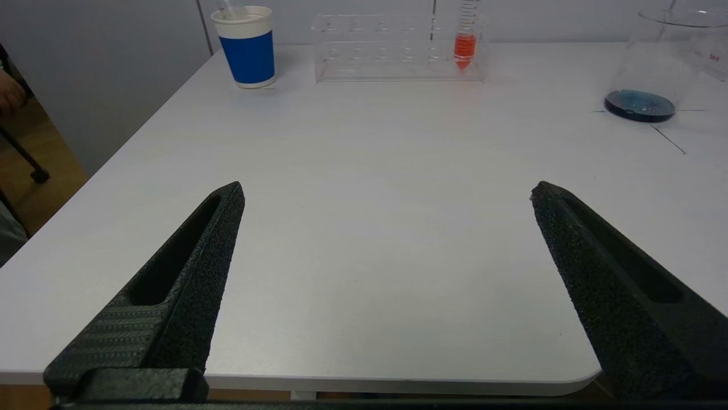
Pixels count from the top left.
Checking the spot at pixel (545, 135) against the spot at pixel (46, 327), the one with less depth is the spot at pixel (46, 327).
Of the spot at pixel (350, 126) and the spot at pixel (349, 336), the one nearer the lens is the spot at pixel (349, 336).
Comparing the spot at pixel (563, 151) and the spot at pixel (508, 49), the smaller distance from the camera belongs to the spot at pixel (563, 151).
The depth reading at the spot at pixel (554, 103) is 454 mm.
